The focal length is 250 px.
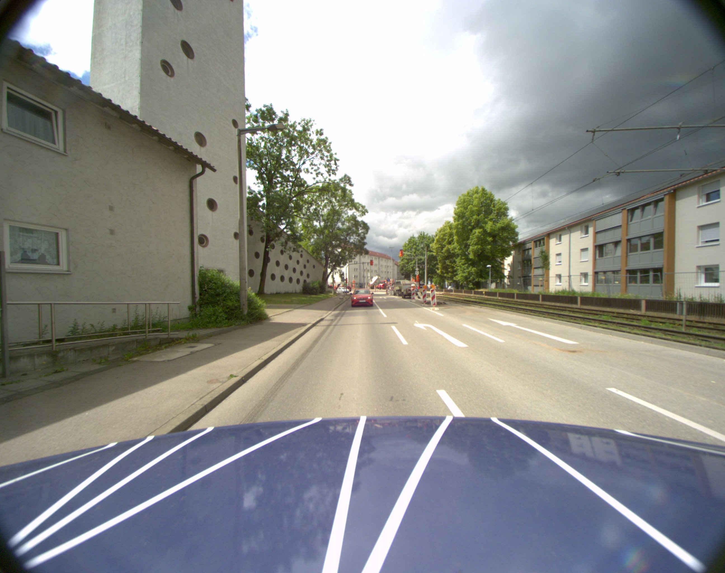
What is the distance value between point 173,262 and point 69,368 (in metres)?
4.76

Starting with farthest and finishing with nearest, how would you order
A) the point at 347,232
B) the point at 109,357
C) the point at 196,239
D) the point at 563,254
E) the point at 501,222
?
the point at 347,232 → the point at 501,222 → the point at 563,254 → the point at 196,239 → the point at 109,357

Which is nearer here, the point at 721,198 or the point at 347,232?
the point at 721,198

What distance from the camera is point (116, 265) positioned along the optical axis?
697 cm

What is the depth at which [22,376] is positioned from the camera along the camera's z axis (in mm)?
4179

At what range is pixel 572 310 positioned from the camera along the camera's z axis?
15748 millimetres

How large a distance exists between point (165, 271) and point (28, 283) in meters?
3.15

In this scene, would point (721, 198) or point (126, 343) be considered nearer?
point (126, 343)

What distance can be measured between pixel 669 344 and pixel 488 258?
123 ft

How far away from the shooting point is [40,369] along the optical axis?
14.3 ft

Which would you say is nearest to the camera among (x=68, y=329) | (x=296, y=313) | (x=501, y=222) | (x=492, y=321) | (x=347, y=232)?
(x=68, y=329)

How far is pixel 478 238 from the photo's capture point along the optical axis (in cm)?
3870

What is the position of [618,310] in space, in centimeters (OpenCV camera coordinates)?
(1385, 115, 1388)

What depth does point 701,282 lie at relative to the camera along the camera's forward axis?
55.0 feet

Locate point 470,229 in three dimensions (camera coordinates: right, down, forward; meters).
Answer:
(17.04, -9.64, 40.75)

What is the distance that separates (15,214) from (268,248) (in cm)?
2472

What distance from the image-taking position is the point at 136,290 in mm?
7508

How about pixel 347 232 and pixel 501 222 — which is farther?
pixel 347 232

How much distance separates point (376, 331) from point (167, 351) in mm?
6313

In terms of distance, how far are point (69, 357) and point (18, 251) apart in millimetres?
2741

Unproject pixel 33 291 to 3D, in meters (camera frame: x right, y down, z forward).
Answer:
(-7.01, 0.04, 5.39)

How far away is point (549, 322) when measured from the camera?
34.5ft

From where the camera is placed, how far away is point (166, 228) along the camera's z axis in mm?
8456
